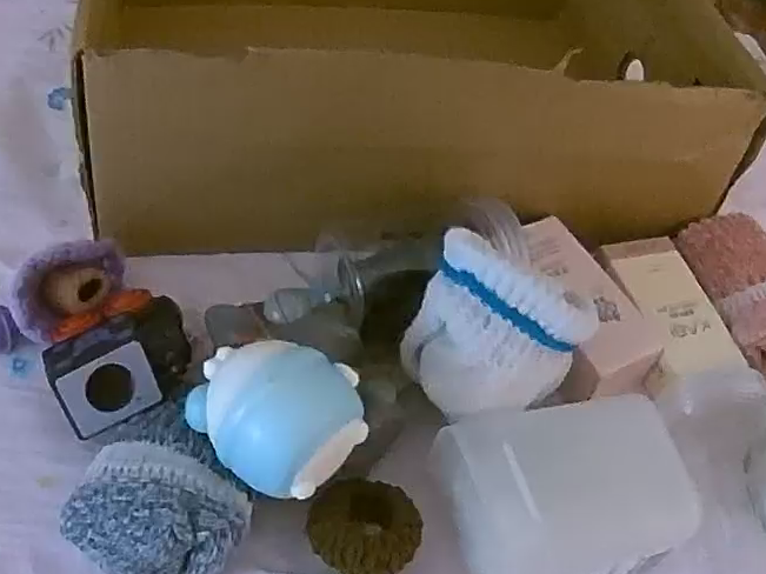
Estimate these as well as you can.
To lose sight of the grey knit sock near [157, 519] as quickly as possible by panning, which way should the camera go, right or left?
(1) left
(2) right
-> (2) right
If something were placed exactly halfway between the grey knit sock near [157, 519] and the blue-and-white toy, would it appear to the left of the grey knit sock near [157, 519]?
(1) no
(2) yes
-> (1) no
